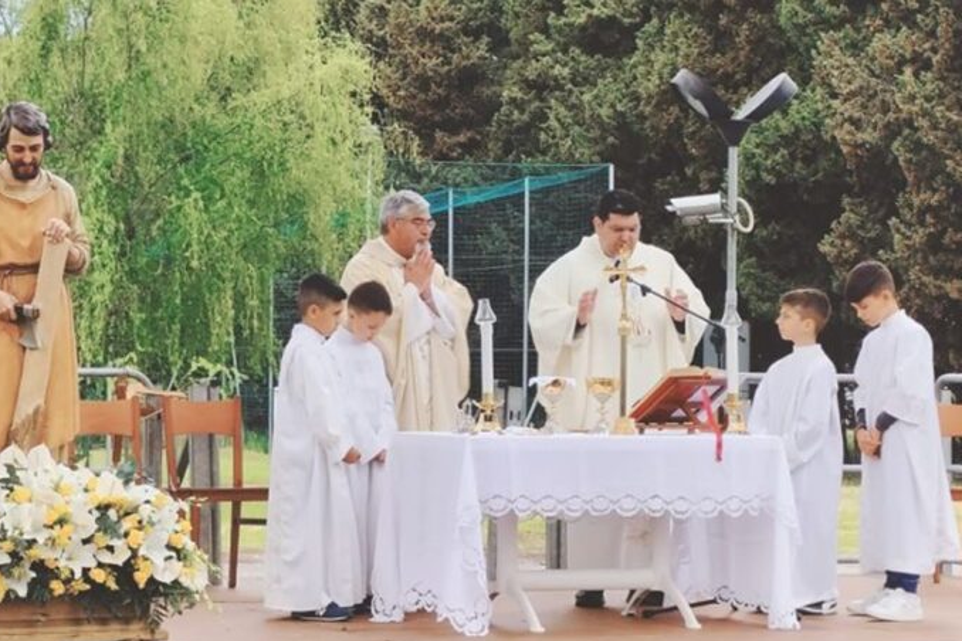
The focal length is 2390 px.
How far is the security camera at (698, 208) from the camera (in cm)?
1091.4
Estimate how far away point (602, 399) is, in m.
10.72
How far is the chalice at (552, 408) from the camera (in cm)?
1097.3
